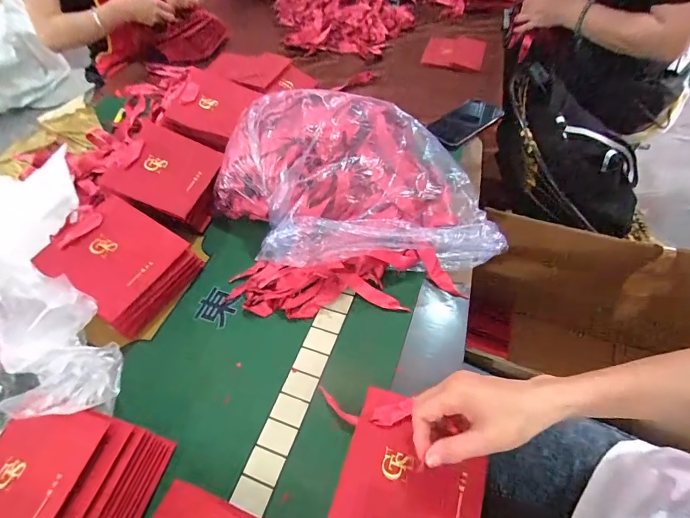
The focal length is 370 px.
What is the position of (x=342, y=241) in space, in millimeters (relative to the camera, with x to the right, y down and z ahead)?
(-3, -23, 481)

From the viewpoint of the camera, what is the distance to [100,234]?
0.51m

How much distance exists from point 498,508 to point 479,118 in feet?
2.01

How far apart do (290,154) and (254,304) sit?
0.690ft

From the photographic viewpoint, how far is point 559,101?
32.96 inches

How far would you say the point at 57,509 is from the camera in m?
0.34

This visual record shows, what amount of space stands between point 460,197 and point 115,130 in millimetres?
727

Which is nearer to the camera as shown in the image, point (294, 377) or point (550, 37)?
point (294, 377)

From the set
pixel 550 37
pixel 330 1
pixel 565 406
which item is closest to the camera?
pixel 565 406

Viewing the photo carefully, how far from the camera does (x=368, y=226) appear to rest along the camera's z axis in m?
0.49

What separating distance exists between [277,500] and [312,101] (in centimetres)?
50.6

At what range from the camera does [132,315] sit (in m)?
0.49

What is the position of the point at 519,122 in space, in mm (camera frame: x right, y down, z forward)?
(332, -260, 713)

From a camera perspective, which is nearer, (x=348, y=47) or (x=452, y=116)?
(x=452, y=116)

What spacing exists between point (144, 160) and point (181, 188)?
0.08 m

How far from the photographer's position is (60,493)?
0.35 metres

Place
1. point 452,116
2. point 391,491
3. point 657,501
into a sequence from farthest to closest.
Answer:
point 452,116
point 657,501
point 391,491

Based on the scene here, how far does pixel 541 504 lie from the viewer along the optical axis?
442 mm

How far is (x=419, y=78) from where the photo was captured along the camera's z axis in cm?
91.3

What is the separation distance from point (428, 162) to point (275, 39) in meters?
0.74

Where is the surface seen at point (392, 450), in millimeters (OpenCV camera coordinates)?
(50, 200, 391)

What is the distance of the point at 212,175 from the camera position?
605mm
